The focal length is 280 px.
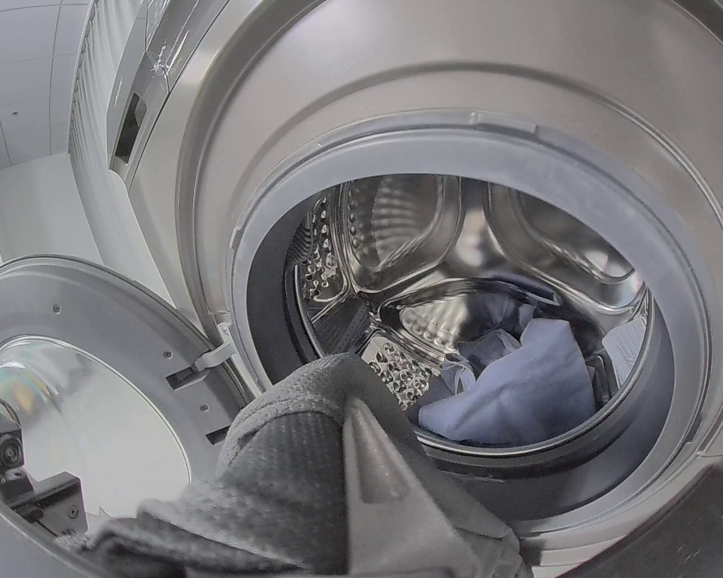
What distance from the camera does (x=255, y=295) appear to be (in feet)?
0.69

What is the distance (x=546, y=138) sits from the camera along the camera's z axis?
71 millimetres

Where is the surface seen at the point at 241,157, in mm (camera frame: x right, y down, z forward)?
(-71, -78, 143)

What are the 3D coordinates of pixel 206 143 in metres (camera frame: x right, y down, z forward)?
(-0.101, -0.095, 0.147)

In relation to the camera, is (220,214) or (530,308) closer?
(220,214)

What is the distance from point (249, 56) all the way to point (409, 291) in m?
0.43

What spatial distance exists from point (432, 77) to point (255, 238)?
0.424 feet

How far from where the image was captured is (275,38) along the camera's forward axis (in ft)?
0.30

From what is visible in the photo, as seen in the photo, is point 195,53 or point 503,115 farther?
point 195,53

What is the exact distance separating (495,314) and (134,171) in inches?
21.45

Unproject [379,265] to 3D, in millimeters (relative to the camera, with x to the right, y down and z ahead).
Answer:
(32, -41, 499)

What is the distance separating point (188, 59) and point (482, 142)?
0.17m

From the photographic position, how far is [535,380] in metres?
0.29

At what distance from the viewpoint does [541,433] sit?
267mm

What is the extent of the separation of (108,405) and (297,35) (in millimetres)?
347

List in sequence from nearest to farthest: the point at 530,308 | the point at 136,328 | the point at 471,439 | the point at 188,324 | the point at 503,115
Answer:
the point at 503,115 → the point at 136,328 → the point at 188,324 → the point at 471,439 → the point at 530,308

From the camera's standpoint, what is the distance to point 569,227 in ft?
1.03

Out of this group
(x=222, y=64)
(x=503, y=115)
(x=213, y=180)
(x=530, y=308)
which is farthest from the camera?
(x=530, y=308)

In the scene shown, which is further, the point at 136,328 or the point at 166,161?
the point at 136,328

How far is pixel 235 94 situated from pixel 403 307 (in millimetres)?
449

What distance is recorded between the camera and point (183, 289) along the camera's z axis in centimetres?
26.5

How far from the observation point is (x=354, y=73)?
9.0 centimetres

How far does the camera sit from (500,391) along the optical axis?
0.30 meters
